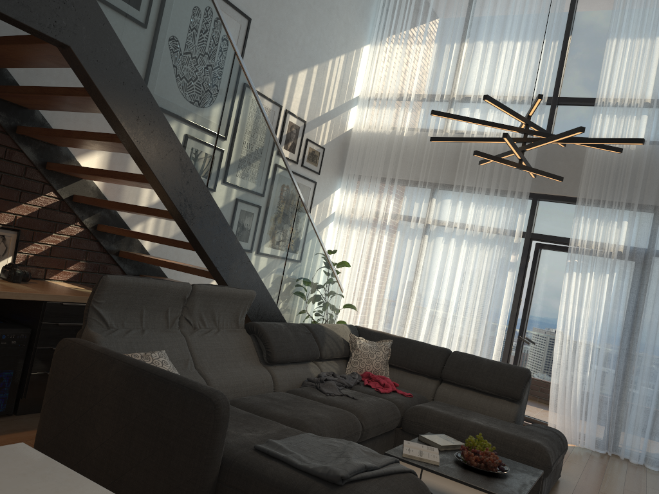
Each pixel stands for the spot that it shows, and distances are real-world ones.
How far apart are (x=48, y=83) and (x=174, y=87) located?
1.16m

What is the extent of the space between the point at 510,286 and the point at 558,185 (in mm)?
1215

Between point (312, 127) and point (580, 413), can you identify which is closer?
point (580, 413)

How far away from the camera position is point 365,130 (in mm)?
7175

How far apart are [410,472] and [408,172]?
4.77 m

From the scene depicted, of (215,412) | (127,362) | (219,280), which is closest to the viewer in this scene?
(215,412)

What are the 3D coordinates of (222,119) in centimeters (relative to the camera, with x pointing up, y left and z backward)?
(81, 69, -366)

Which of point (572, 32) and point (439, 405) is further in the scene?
point (572, 32)

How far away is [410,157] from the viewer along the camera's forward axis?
687cm

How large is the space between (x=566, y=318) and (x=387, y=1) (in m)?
4.45

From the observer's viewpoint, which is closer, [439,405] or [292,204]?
[439,405]

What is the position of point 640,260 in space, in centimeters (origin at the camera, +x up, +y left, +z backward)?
(-13, -301, -551)

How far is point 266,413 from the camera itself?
3.10m

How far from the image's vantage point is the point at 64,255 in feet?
13.6

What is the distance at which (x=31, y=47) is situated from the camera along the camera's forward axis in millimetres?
2906

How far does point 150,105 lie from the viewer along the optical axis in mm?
3101

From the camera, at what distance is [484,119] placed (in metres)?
6.46

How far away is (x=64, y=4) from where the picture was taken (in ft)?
8.51

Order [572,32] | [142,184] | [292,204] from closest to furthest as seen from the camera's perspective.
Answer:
[142,184] → [292,204] → [572,32]

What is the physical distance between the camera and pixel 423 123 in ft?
22.3

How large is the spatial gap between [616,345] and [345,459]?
4.24 meters

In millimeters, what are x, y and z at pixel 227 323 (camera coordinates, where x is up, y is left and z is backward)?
(-505, 676, -3780)

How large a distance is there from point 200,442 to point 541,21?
5.94 m
